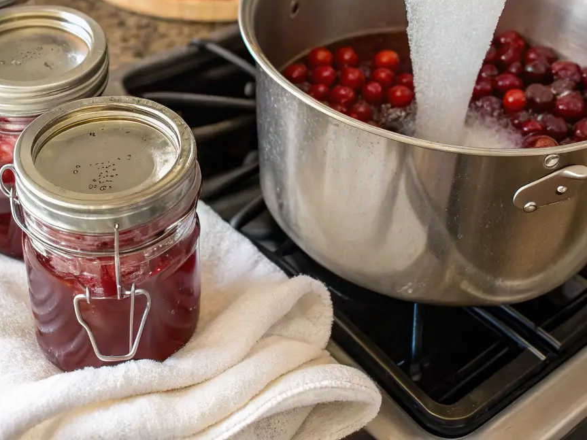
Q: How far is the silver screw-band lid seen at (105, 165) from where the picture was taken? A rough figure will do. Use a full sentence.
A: The estimated depth of the silver screw-band lid seen at (105, 165) from the camera is 647 mm.
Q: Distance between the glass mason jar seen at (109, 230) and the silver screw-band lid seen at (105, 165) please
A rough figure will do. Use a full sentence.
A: The direct distance between the glass mason jar seen at (109, 230) and the silver screw-band lid seen at (105, 165) works out to 44 mm.
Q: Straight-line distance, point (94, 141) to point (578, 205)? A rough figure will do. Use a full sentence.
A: The distance from point (94, 141) to point (578, 205) is 257 mm.
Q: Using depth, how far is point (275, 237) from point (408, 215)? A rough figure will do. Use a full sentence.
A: In the real scene, point (275, 237) and point (408, 215) are separated by 134 mm, point to point.
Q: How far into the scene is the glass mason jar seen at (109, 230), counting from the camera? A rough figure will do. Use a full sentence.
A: The z-distance from the camera to the glass mason jar seen at (109, 230) is 614 mm.
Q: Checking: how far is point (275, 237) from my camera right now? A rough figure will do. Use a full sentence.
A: The range from the camera to point (275, 237) is 800 mm.
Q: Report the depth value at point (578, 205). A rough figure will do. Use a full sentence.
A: The camera depth at point (578, 205) is 690 mm.
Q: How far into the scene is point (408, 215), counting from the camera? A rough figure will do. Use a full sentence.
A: From where the picture was taken, point (408, 215) is about 687 mm away.
